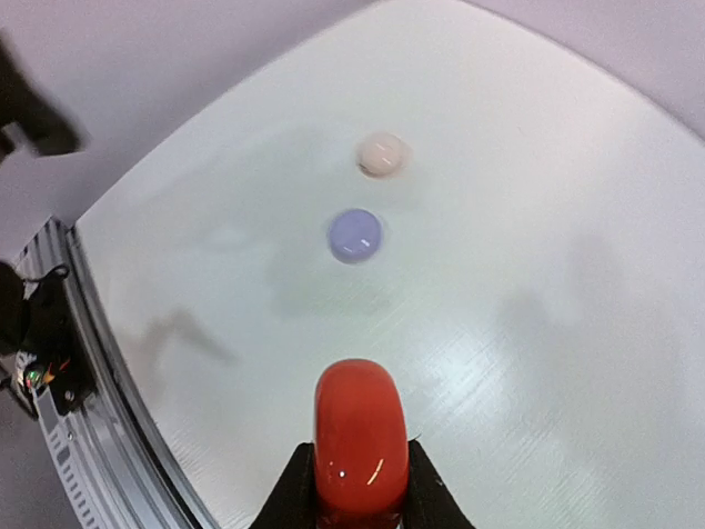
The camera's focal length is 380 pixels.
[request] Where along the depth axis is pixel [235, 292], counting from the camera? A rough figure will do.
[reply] roughly 359mm
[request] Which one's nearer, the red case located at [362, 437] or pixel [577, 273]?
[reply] the red case located at [362, 437]
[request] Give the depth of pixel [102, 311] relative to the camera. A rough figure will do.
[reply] roughly 379mm
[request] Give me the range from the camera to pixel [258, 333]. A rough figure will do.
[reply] roughly 337mm
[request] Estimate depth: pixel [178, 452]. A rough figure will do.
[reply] roughly 300mm
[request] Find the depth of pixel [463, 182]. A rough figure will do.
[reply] roughly 366mm
